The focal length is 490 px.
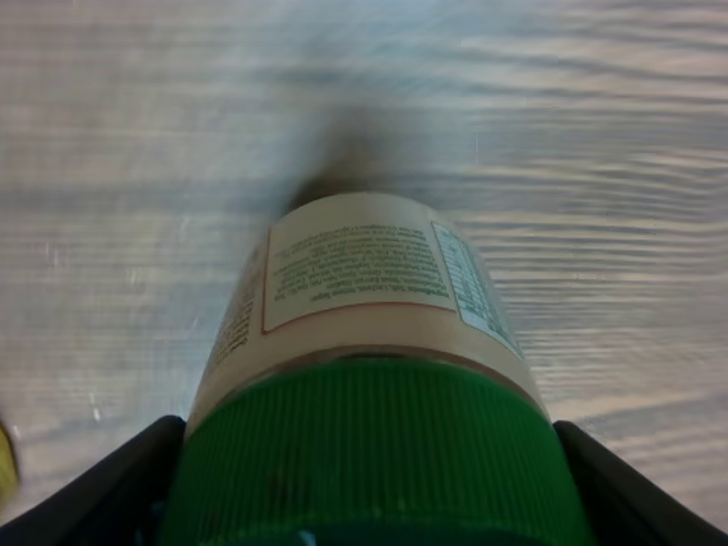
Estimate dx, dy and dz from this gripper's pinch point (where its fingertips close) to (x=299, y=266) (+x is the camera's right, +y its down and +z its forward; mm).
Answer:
(-12, -35, 3)

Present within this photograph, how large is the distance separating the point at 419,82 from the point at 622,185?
8.1 centimetres

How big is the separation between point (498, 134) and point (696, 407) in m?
0.14

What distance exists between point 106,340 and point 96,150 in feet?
0.23

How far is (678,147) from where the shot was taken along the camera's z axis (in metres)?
0.17

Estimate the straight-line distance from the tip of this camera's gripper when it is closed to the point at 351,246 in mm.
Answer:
40

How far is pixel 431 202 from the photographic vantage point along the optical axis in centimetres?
17.2

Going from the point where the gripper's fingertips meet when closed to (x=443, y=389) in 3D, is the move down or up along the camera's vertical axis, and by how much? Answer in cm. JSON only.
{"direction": "up", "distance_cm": 1.7}

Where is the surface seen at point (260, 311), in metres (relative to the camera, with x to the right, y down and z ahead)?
(-0.019, 0.007, 0.092)

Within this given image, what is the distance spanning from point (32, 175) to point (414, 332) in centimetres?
15.2

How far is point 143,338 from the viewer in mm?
183

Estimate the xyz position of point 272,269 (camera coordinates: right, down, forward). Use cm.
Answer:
(-1.9, -0.1, 10.3)

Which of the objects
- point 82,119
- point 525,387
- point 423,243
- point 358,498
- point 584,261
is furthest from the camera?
point 584,261

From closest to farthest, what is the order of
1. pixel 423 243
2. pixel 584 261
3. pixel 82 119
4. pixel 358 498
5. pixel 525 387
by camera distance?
pixel 358 498 → pixel 525 387 → pixel 423 243 → pixel 82 119 → pixel 584 261

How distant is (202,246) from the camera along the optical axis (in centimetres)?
17.3

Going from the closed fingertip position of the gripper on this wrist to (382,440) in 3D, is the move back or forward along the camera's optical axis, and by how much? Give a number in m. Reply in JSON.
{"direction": "back", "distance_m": 0.032}

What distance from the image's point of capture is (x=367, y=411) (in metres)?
0.07

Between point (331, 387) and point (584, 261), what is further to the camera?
point (584, 261)

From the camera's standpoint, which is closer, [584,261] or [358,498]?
[358,498]

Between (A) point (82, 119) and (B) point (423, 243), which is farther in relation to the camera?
(A) point (82, 119)

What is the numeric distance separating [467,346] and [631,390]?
15.3 cm

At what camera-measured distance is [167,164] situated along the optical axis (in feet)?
0.54

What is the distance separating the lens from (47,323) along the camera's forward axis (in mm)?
180

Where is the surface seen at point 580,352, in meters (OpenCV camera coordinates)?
(0.085, 0.031, 0.192)

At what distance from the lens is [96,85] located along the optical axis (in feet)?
0.51

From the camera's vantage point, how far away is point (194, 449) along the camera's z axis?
0.07 metres
